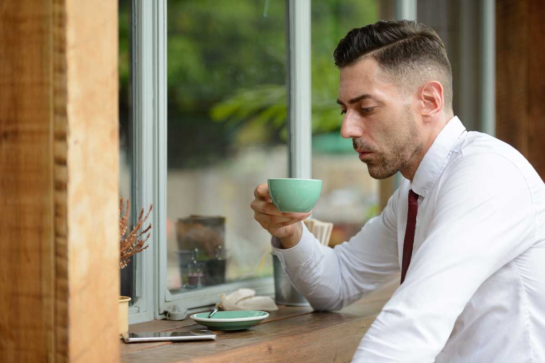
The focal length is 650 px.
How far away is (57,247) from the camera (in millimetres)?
972

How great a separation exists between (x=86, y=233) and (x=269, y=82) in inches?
161

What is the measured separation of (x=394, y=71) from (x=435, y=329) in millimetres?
639

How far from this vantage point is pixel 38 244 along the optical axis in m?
0.99

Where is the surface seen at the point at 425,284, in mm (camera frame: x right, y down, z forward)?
(275, 184, 1159)

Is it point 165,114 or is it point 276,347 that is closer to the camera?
point 276,347

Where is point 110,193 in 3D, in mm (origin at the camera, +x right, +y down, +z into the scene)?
(-259, 19, 1035)

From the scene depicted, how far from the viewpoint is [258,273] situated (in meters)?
2.22

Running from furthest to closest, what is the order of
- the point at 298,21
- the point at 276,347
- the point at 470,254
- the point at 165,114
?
1. the point at 298,21
2. the point at 165,114
3. the point at 276,347
4. the point at 470,254

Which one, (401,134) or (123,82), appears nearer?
(401,134)

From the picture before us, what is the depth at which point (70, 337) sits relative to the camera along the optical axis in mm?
962

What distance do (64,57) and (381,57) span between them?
81 centimetres

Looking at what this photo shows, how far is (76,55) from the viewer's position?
969mm

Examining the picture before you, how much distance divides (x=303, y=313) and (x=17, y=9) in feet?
3.65

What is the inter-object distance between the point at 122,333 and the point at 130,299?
8 cm

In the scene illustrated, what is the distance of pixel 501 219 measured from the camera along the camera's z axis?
1.22 metres

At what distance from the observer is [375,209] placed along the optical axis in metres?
4.38

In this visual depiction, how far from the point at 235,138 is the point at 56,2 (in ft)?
14.6

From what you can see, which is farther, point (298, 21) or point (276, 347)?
point (298, 21)

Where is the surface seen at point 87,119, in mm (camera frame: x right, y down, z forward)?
(-283, -96, 991)

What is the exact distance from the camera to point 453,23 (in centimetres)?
306

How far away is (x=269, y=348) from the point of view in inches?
54.7

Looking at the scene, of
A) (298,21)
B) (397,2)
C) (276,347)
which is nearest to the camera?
(276,347)
